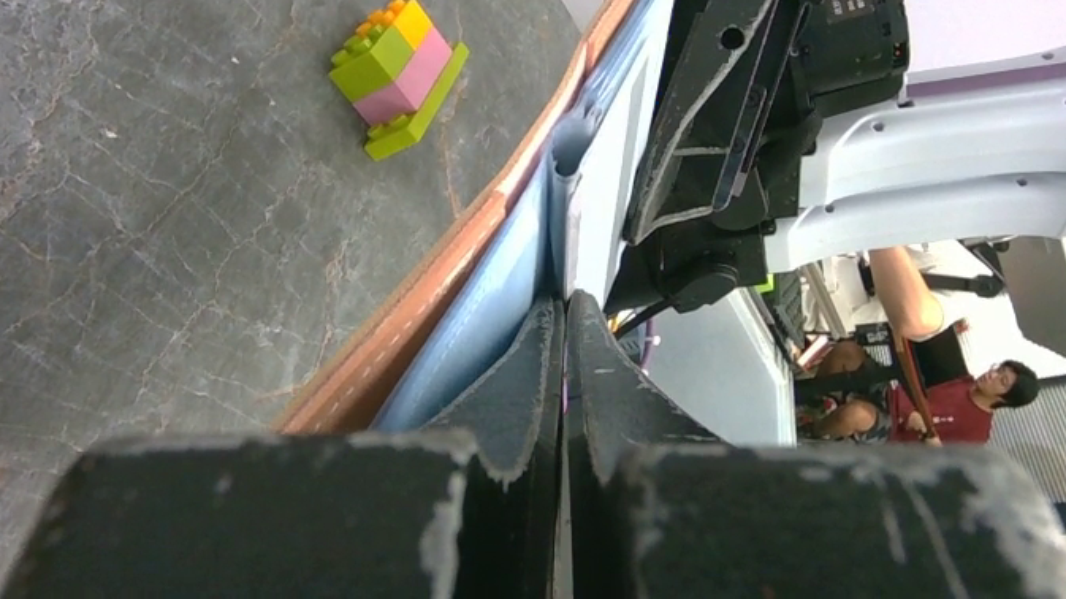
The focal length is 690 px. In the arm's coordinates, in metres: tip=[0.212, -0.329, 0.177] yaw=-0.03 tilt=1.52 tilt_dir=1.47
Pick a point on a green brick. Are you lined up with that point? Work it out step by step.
Green brick: at (369, 61)
Going straight down, the gripper lands at: (145, 438)
Gap right in the image: about 0.030 m
Gap up in the image: about 0.191 m
Image right, in the arm's axes = (cos(yaw), sin(yaw)) = (cos(-0.03), sin(-0.03)) = (1.000, -0.030)
Image up, in the arm's axes = (-sin(yaw), cos(yaw)) = (0.030, 1.000)
Move = gap right * image right + gap up * image up = 0.030 * (1.000, -0.030) + 0.191 * (0.030, 1.000) = (0.036, 0.190) m
Target = tip + move = (0.212, -0.329) + (0.036, 0.190) = (0.248, -0.139) m
Length of the move = sqrt(0.036^2 + 0.190^2) = 0.193 m
Lined up (within 0.02 m)? 0.193 >= 0.02, so no
